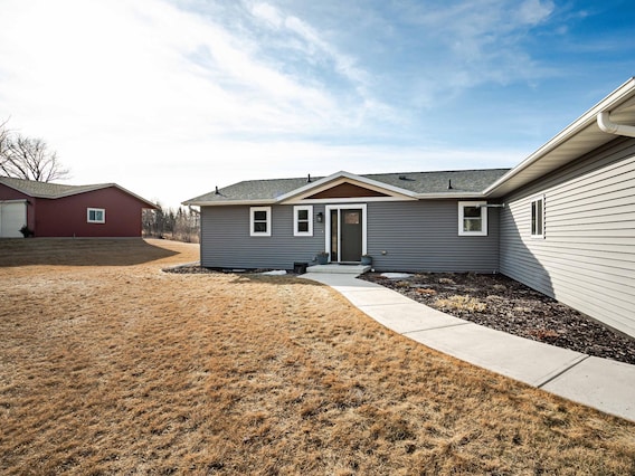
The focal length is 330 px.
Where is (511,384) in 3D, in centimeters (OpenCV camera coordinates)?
(177, 134, 291)

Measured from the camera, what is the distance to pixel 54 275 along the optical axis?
10560mm

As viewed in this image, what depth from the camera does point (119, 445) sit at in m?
2.39

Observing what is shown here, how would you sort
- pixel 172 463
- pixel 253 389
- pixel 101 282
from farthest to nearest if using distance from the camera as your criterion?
1. pixel 101 282
2. pixel 253 389
3. pixel 172 463

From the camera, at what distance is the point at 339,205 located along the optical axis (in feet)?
38.8

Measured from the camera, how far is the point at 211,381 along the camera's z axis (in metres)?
3.24

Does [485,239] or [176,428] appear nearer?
[176,428]

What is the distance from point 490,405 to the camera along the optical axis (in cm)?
260

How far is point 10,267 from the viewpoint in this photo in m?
12.8

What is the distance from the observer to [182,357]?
385 cm

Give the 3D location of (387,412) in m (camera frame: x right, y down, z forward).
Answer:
(0.56, 1.40, 2.59)

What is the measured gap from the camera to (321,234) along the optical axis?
12.0 metres

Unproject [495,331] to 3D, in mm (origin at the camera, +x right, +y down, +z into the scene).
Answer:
(2528, 1321, 4533)

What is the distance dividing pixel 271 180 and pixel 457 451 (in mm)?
14290

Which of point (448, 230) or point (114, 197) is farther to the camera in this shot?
point (114, 197)

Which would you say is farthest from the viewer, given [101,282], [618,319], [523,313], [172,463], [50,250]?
[50,250]

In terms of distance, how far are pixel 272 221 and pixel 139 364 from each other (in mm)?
9098

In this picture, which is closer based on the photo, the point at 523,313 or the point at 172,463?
the point at 172,463

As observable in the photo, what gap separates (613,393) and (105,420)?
13.9 feet

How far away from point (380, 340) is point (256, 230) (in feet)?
30.6

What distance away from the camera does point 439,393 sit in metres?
2.83

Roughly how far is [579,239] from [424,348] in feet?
13.1

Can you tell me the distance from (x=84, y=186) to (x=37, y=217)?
3.52 metres
